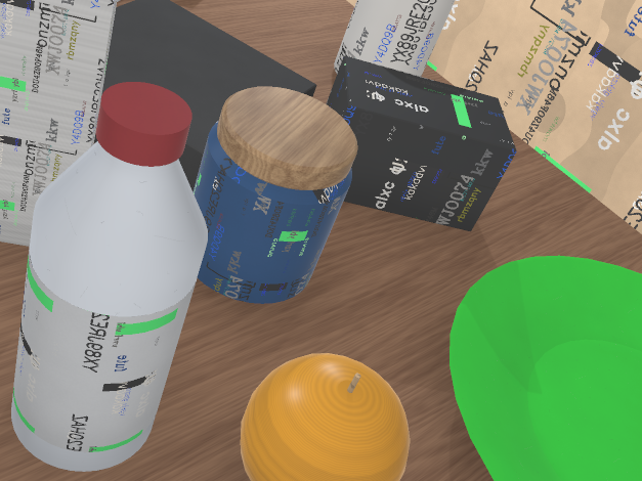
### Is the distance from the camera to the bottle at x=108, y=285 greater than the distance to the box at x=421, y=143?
Nope.

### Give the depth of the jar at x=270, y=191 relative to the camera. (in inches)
Around 16 inches.

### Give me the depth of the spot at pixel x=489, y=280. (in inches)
Around 20 inches.

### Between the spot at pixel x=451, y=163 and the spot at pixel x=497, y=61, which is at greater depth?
The spot at pixel x=497, y=61.

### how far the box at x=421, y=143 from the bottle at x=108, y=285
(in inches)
Around 12 inches.

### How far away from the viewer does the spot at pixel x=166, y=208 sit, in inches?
Around 11 inches.

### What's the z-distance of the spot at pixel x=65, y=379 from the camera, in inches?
Around 12 inches.

